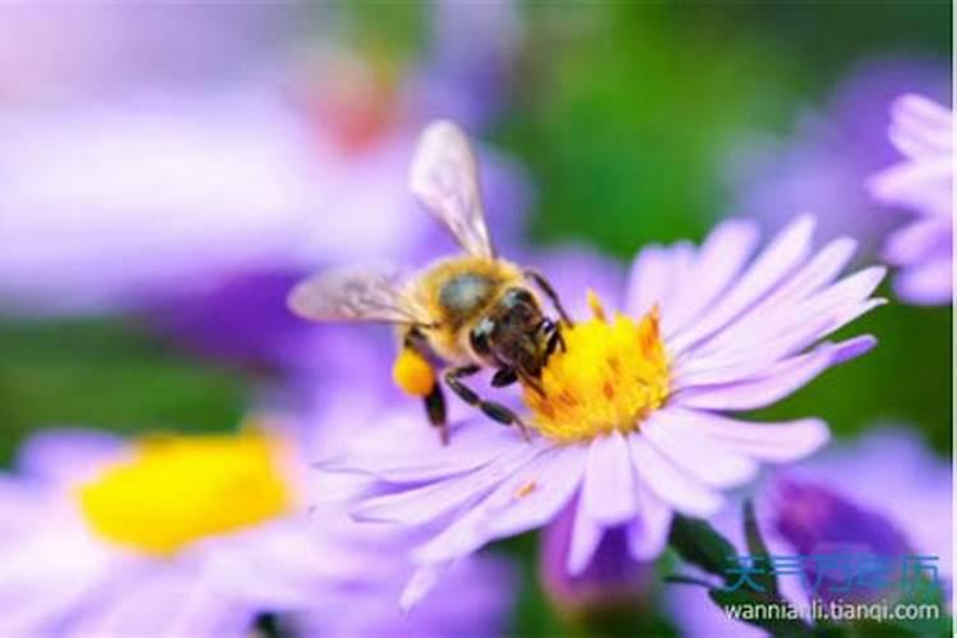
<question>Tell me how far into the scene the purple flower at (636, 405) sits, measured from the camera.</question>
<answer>147 mm</answer>
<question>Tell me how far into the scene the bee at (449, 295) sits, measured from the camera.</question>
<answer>157 mm</answer>
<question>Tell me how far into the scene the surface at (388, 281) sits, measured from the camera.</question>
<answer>159 mm</answer>
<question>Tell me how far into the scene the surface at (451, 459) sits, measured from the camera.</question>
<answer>145 mm</answer>
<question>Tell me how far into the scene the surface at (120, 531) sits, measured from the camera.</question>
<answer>181 mm</answer>
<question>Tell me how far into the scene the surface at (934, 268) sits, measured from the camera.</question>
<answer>141 mm</answer>
